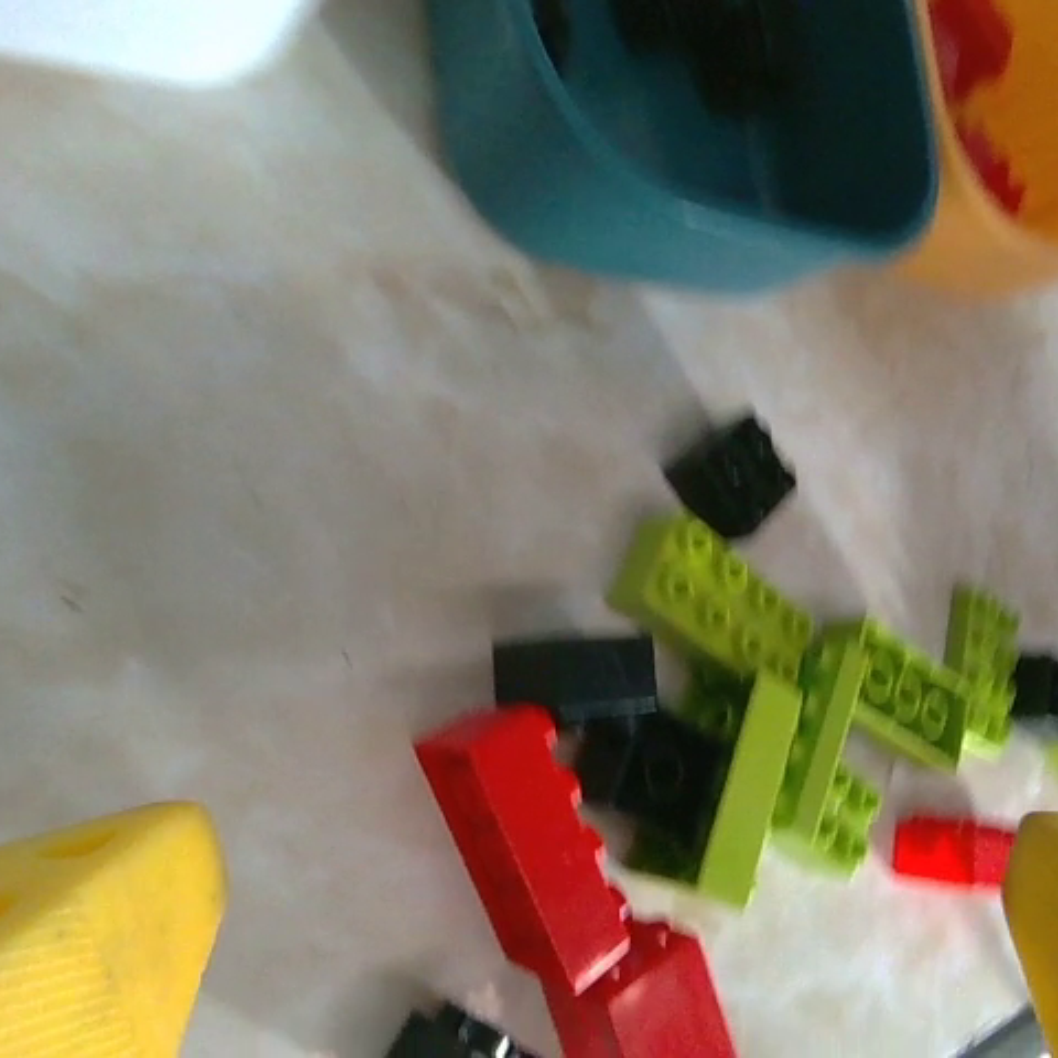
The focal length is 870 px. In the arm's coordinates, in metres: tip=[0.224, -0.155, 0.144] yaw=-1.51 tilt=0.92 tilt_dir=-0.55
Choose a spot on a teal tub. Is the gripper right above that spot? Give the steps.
Teal tub: pixel (666, 199)
Going straight down, the gripper lands at: (264, 800)
Gap right in the picture: about 0.061 m
Gap up in the picture: about 0.142 m
Picture right, in the arm's axes = (cos(yaw), sin(yaw)) = (cos(-1.51), sin(-1.51)) = (0.061, -0.998)
Picture up, in the arm's axes = (-sin(yaw), cos(yaw)) = (0.998, 0.061)
Move = gap right * picture right + gap up * picture up = 0.061 * (0.061, -0.998) + 0.142 * (0.998, 0.061) = (0.145, -0.052) m
New position = tip + move = (0.224, -0.155) + (0.145, -0.052) = (0.369, -0.207) m
Length of the move = sqrt(0.145^2 + (-0.052)^2) = 0.154 m
Lined up (within 0.02 m)? 0.154 >= 0.02, so no
